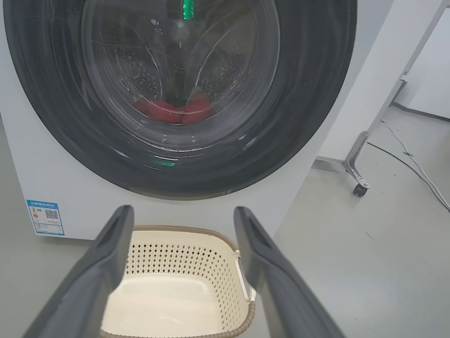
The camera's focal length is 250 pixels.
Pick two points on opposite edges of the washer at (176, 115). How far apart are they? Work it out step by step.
True size ≈ 51.4 cm
Edges: (1, 115), (326, 115)
Size in the image = 326 − 1 = 325 px
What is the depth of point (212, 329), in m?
0.47
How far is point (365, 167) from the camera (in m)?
1.27
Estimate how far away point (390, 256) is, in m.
0.77
